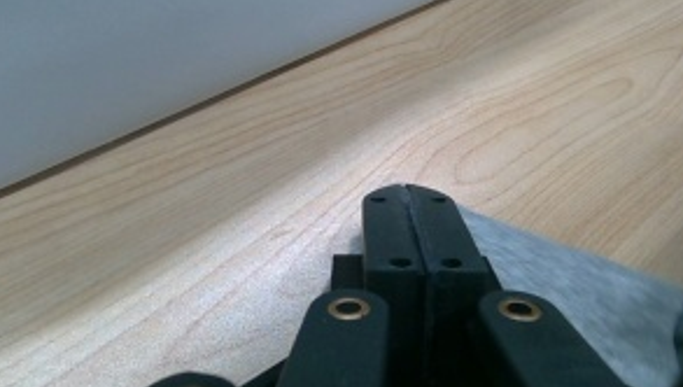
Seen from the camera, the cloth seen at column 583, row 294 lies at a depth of 11 cm.
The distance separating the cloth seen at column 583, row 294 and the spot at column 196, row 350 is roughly 9 cm.
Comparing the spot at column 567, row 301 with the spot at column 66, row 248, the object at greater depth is the spot at column 66, row 248.
